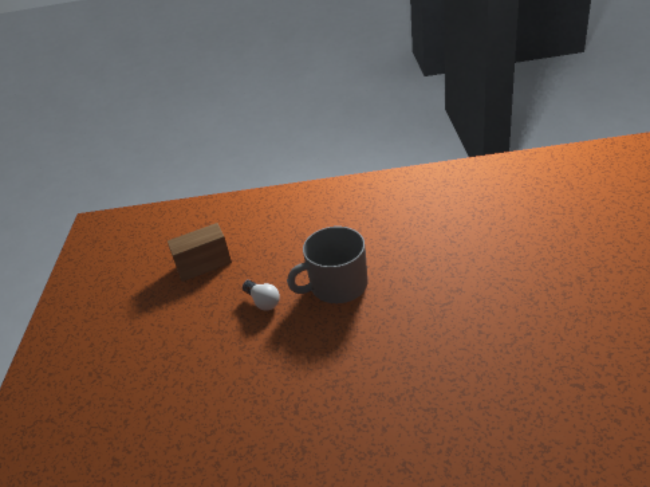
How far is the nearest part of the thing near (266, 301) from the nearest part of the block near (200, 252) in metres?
0.070m
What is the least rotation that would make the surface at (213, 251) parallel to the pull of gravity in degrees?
0°
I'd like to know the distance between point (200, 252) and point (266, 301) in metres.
0.131m
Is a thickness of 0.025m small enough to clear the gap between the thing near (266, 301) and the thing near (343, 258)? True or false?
false
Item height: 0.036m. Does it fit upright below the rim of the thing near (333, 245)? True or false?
true
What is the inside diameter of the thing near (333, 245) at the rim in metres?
0.074m
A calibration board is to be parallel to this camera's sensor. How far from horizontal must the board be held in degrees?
50°
